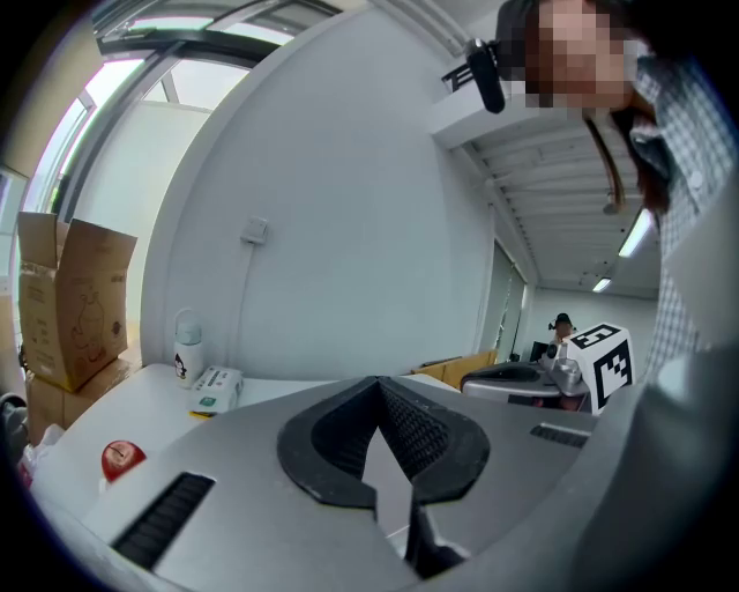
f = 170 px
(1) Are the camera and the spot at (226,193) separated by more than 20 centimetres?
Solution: Yes.
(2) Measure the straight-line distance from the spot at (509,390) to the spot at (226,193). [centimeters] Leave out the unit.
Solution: 83.8
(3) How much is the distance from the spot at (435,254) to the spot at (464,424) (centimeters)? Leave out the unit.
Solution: 112.2
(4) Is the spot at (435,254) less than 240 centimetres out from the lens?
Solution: Yes.
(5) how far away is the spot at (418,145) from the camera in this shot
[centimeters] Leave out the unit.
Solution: 89.8
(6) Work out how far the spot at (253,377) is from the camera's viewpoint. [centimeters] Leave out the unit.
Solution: 55.6
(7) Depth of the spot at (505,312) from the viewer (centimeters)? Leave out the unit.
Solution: 265.8
